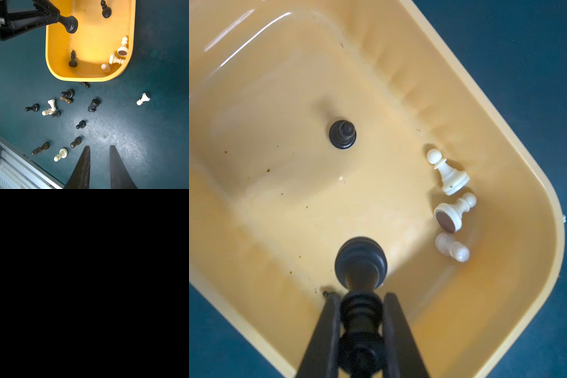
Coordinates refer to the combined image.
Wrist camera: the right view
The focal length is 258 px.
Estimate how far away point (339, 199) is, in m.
0.184
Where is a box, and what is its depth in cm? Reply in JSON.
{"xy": [273, 64], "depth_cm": 17.8}
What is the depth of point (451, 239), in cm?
19.0
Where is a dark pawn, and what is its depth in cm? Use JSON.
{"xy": [343, 134], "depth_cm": 18.0}
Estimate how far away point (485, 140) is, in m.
0.149
